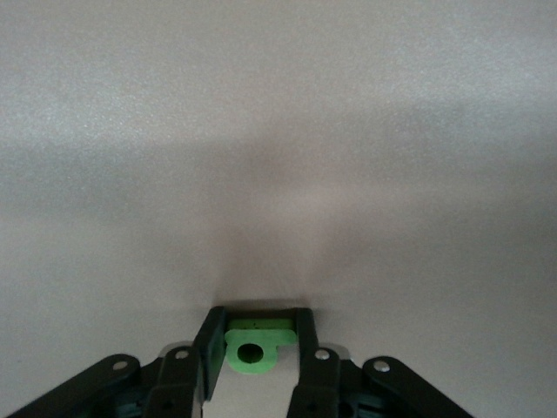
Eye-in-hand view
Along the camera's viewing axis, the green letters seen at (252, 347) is 16 cm out.
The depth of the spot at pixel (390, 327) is 15 cm.
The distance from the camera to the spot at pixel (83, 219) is 14 cm.
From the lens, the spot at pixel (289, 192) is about 14 cm away.
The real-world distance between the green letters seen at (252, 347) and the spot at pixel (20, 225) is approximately 12 cm.
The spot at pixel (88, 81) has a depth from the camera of 13 cm.
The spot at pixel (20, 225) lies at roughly 15 cm from the camera.
